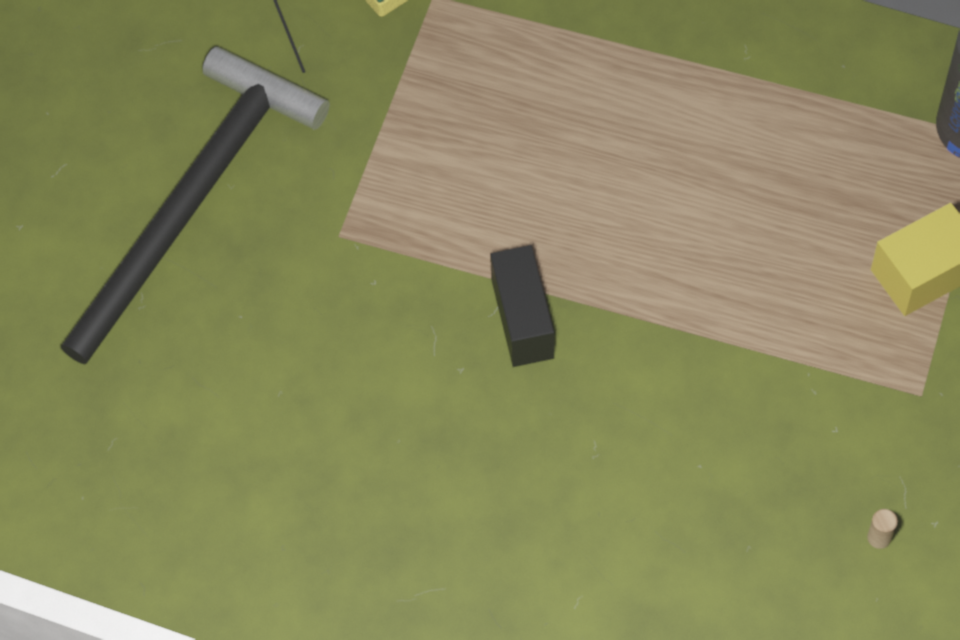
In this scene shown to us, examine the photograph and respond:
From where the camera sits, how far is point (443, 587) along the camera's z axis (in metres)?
1.878

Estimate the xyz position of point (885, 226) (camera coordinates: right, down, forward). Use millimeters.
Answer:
(333, -77, 2006)

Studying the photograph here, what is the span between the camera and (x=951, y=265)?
1.934 m

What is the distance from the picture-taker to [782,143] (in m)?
2.044

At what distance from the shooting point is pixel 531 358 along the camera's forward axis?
1.950 metres

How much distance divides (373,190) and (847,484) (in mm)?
462

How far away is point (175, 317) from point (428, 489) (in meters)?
0.258

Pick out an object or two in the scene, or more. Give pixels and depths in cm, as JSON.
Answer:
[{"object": "cylinder", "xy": [882, 528], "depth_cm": 184.9}, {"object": "box", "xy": [522, 305], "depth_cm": 192.8}]

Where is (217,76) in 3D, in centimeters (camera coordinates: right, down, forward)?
(-22.2, -20.6, 207.0)

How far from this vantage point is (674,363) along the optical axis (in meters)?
1.957

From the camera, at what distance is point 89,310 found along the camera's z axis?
196.7 centimetres

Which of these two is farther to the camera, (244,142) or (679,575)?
(244,142)

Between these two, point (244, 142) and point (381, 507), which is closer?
point (381, 507)

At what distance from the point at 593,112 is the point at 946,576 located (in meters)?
0.493

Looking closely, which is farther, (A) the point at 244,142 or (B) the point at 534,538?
(A) the point at 244,142

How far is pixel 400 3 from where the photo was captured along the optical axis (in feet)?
6.934

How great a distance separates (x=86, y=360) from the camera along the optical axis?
77.05 inches

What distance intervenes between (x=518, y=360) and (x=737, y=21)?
378mm
